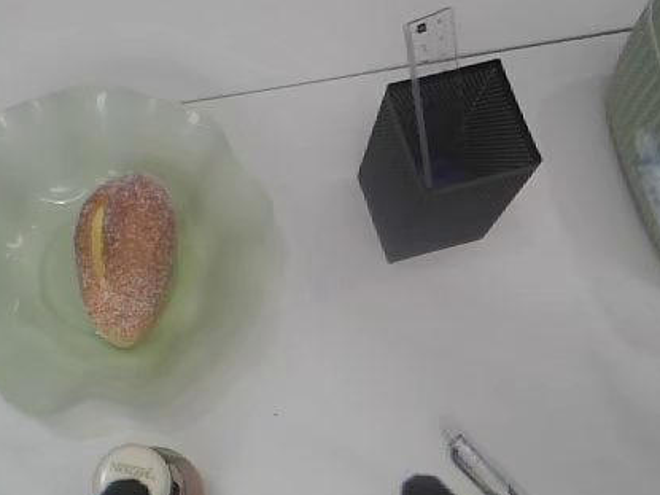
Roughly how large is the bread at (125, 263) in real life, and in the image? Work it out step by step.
Actual span ≈ 10.7 cm
Endpoints: (125, 177), (125, 346)
Span in the image = 346 - 177 = 169 px
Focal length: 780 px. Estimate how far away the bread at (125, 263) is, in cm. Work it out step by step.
Distance = focal length * actual span / span in the image = 780 * 10.7 / 169 = 49.4 cm
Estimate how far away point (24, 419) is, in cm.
50.4
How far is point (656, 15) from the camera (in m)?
0.528
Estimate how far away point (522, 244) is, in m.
0.554
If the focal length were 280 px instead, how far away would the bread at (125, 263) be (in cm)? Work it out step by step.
Distance = focal length * actual span / span in the image = 280 * 10.7 / 169 = 17.7 cm
